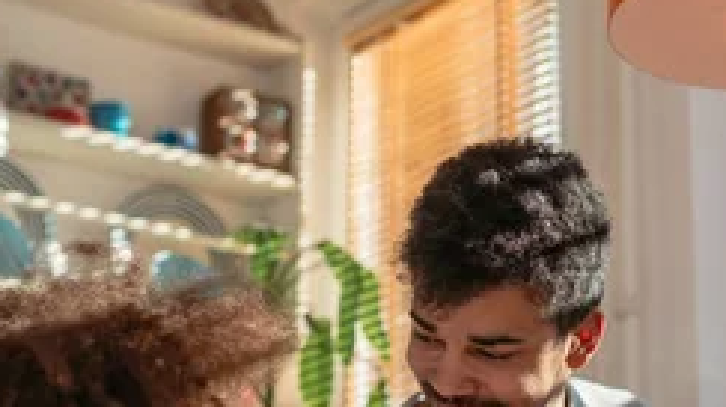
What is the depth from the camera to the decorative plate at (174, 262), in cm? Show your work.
Edges: (154, 183), (204, 282)
Actual size across the line of sight ≈ 26.0 cm
Size in pixels = √((204 − 154)² + (282 − 183)²) = 111 px
Focal length ≈ 1640 px
Distance from the camera = focal length × actual size / size in pixels = 1640 × 26.0 / 111 = 384.1 cm
